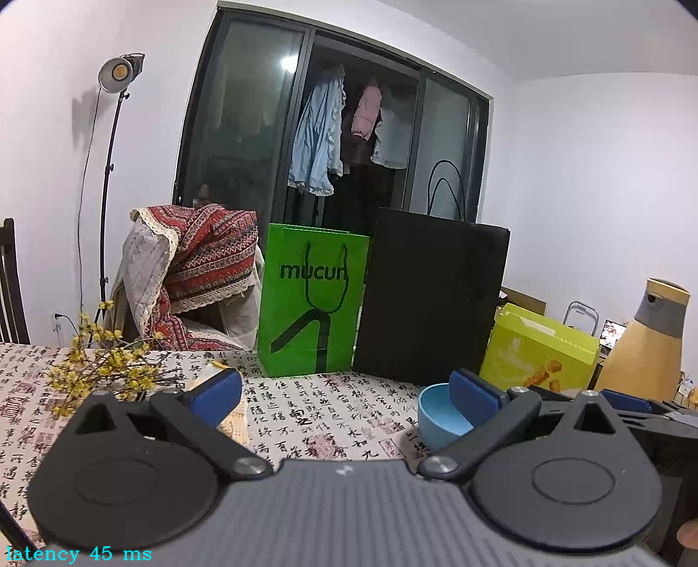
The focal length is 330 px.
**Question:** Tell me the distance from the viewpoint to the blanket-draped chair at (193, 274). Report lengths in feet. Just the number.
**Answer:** 3.3

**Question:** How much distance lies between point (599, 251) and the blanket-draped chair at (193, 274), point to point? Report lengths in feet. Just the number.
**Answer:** 8.9

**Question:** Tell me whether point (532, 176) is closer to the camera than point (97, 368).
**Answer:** No.

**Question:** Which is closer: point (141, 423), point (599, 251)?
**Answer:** point (141, 423)

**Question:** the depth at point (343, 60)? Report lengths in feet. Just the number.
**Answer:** 7.4

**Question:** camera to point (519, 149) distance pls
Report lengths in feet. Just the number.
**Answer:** 8.6

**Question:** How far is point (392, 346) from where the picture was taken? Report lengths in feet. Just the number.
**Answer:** 2.1

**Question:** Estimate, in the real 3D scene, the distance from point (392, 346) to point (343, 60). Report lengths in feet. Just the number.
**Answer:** 8.5

